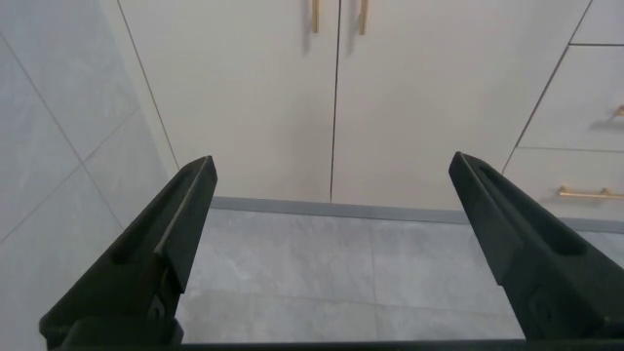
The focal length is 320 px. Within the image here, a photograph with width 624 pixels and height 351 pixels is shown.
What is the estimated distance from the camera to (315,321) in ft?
2.53

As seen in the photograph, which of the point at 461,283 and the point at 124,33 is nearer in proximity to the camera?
the point at 124,33

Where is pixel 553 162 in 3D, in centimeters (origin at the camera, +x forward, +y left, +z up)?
(73.8, -57.0, 3.7)

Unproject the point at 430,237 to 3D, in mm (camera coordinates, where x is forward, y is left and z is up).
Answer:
(948, -358, -177)

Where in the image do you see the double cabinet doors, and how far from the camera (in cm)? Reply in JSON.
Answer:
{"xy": [336, 88], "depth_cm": 65.6}

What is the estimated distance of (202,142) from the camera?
0.78 meters

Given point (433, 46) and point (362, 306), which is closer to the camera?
point (433, 46)

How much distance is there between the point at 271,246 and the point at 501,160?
0.64 m

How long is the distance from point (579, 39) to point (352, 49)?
0.40 meters

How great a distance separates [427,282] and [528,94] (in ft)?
1.66

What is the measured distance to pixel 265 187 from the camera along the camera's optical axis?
2.874 feet

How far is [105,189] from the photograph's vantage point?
2.034 ft

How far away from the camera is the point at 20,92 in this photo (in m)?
0.44

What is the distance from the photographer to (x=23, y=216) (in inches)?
17.86

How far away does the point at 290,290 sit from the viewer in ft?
2.73

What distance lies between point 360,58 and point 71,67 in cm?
50.0

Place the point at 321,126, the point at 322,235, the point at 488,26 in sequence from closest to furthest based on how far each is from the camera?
the point at 488,26 → the point at 321,126 → the point at 322,235

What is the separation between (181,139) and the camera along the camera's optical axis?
0.78m
